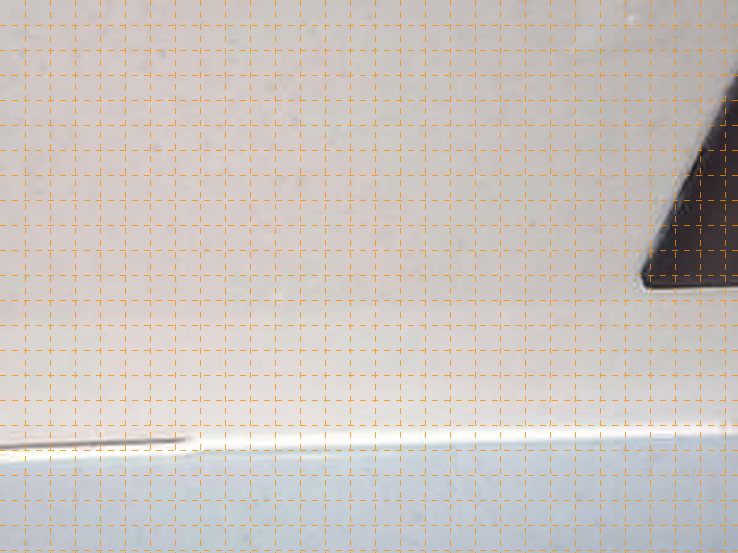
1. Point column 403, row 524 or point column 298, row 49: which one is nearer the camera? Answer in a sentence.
That would be point column 298, row 49.
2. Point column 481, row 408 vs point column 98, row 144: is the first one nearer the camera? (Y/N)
N
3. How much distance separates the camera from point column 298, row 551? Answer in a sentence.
It's roughly 38.5 centimeters from the lens.
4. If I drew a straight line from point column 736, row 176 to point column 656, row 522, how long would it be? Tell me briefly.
15.6 centimeters
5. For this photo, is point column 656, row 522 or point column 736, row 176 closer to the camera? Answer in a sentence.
I'd say point column 736, row 176.
